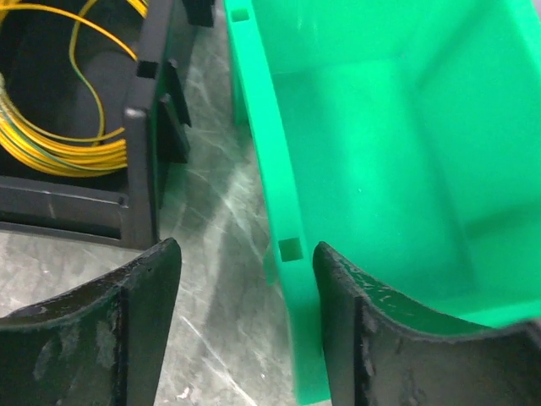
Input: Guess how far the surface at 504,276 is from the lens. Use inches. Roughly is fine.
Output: 7 inches
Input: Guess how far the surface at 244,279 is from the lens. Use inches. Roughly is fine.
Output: 7 inches
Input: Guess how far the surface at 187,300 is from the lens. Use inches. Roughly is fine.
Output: 7 inches
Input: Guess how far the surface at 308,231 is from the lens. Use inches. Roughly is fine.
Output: 8 inches
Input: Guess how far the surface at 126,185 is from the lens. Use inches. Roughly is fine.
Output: 8 inches
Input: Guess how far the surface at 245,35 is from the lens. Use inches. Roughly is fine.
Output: 5 inches
